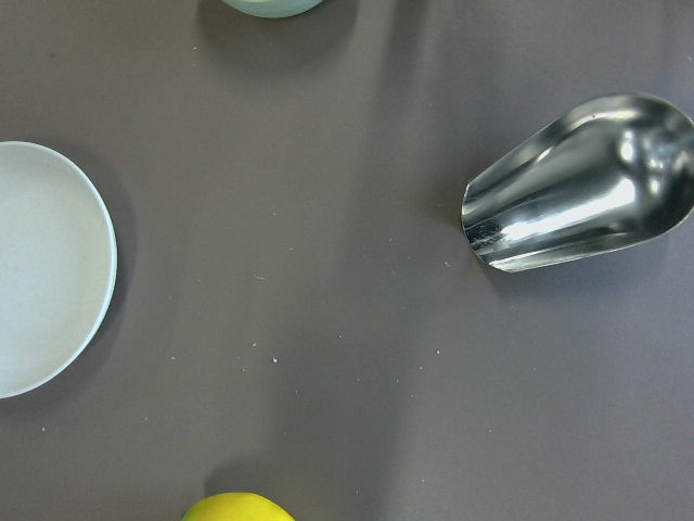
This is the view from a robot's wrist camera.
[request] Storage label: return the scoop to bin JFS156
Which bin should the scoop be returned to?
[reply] Bin JFS156
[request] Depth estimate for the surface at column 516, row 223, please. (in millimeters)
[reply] 336 millimeters
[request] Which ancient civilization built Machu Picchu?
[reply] The Inca
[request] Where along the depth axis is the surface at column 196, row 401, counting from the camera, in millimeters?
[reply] 371 millimeters
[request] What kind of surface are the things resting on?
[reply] They are resting on a flat, dull grey-brown surface.
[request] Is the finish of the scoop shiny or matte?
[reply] Shiny
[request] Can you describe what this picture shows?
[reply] A metal scoop, a round white dish, part of a yellow object and the edge of a pale green item are seen from above on a plain surface.
